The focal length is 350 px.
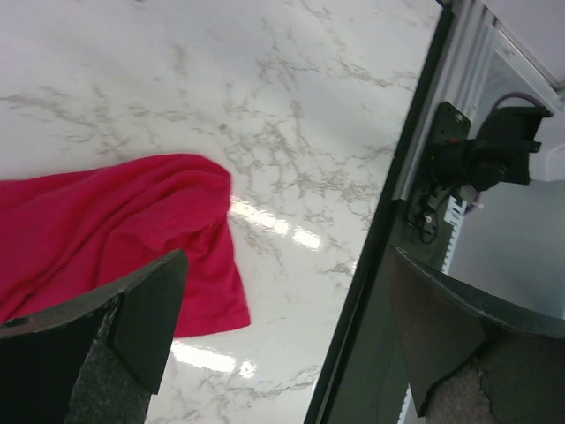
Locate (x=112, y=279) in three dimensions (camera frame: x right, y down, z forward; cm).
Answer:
(-15.6, 5.9, 30.6)

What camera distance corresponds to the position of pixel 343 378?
440mm

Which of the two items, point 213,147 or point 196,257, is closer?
point 196,257

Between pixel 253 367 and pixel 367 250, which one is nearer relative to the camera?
pixel 253 367

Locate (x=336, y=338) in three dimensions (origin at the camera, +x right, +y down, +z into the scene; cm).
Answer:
(6.3, 16.0, 44.0)

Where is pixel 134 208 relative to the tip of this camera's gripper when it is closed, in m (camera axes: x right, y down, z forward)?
(-0.135, -0.022, 0.158)

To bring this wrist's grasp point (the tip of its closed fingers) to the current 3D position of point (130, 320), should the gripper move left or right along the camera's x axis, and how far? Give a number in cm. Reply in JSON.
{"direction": "left", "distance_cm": 4.2}

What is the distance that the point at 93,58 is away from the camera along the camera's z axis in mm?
327

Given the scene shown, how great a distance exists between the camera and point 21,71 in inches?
11.89

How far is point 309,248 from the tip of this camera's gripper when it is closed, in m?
0.278

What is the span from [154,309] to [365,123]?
0.415 meters

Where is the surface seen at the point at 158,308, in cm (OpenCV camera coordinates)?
(-4.4, 3.2, 11.7)

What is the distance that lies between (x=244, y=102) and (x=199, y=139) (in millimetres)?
69

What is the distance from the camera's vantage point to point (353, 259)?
453 mm

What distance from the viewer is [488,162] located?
15.82 inches

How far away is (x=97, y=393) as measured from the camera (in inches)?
3.14

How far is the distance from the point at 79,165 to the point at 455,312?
0.339 meters

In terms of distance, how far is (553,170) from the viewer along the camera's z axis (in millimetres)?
370

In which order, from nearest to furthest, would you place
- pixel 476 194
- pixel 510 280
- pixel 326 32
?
pixel 326 32 < pixel 476 194 < pixel 510 280

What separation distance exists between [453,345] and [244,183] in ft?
1.059

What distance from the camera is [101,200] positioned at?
30.3cm

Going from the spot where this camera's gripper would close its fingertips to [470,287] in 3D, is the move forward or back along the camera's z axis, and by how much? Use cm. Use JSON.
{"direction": "back", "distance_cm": 5.0}

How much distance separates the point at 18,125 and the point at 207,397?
1.043 ft

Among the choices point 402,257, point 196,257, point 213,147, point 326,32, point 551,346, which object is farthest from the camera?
point 326,32

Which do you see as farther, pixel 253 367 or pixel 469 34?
pixel 469 34

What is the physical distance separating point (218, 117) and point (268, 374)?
297 millimetres

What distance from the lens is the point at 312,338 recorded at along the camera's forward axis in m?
0.425
